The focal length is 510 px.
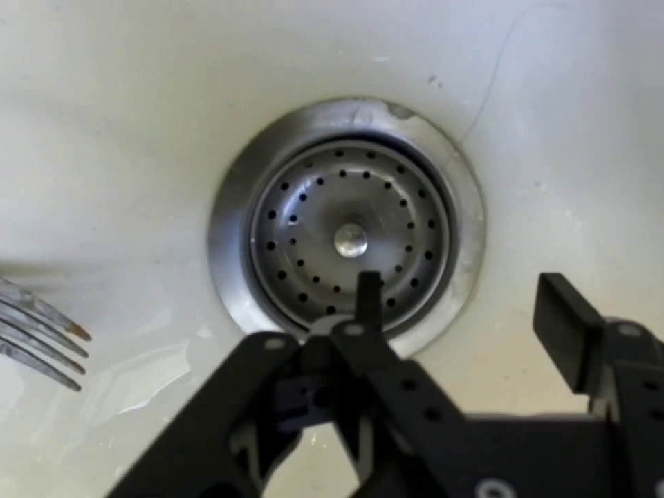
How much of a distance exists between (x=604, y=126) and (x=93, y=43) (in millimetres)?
191

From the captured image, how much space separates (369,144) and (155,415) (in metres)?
0.135

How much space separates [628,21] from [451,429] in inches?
7.41

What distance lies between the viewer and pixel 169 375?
7.92 inches

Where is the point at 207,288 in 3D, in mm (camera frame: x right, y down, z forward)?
(-47, 15, 196)

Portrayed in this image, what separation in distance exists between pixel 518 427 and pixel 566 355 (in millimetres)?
55

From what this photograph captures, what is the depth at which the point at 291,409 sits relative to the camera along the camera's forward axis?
0.116 metres

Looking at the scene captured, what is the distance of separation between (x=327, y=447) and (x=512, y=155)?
146 millimetres

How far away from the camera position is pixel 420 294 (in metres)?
0.211

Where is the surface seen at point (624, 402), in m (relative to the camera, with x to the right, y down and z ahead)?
(0.052, 0.027, 0.087)

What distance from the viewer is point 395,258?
0.681 ft

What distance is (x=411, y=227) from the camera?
205mm

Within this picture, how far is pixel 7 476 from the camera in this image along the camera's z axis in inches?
7.89

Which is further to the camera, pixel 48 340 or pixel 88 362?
pixel 88 362

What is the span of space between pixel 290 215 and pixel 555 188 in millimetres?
110

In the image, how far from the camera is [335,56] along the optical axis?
0.588ft

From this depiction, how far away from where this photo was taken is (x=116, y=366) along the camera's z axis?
0.197 m

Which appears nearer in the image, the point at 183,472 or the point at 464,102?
the point at 183,472

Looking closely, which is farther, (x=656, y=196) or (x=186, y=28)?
(x=656, y=196)

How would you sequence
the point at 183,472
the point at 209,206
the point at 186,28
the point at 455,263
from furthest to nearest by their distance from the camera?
the point at 455,263, the point at 209,206, the point at 186,28, the point at 183,472

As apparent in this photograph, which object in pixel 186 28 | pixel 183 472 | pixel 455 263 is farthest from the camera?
pixel 455 263

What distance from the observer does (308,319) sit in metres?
0.208

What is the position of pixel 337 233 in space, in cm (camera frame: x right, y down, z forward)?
(0.2, -0.6, 20.2)
